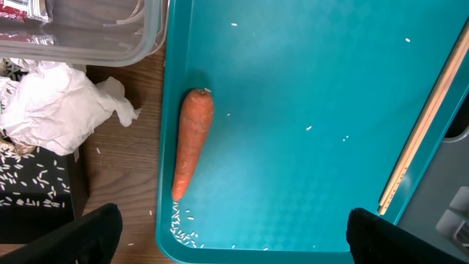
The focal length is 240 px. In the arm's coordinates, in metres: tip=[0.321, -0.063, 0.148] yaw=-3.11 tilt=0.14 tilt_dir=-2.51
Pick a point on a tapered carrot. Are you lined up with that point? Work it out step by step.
Tapered carrot: pixel (198, 110)
Spot straight below the gripper: (216, 109)
Gap right in the picture ≈ -0.017 m
Gap up in the picture ≈ 0.008 m
Picture right, in the arm's axes = (cos(yaw), sin(yaw)) = (cos(-3.11), sin(-3.11)) = (-1.000, -0.032)
Picture up, in the arm's axes = (-sin(yaw), cos(yaw)) = (0.032, -1.000)
Move = gap right × picture right + gap up × picture up = -0.017 × (-1.000, -0.032) + 0.008 × (0.032, -1.000) = (0.017, -0.007) m
Target = tip + move = (0.321, -0.063) + (0.017, -0.007) = (0.338, -0.070) m
Length of the move = √(0.017² + (-0.007)²) = 0.018 m
Lined up (within 0.02 m)? 0.018 < 0.02, so yes
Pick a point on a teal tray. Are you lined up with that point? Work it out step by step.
Teal tray: pixel (318, 70)
Spot straight below the gripper: (216, 109)
Gap right in the picture ≈ 0.099 m
Gap up in the picture ≈ 0.038 m
Picture right, in the arm's axes = (cos(yaw), sin(yaw)) = (cos(-3.11), sin(-3.11)) = (-1.000, -0.032)
Picture up, in the arm's axes = (-sin(yaw), cos(yaw)) = (0.032, -1.000)
Move = gap right × picture right + gap up × picture up = 0.099 × (-1.000, -0.032) + 0.038 × (0.032, -1.000) = (-0.098, -0.041) m
Target = tip + move = (0.321, -0.063) + (-0.098, -0.041) = (0.223, -0.104) m
Length of the move = √((-0.098)² + (-0.041)²) = 0.106 m
Lined up (within 0.02 m)? 0.106 ≥ 0.02, so no
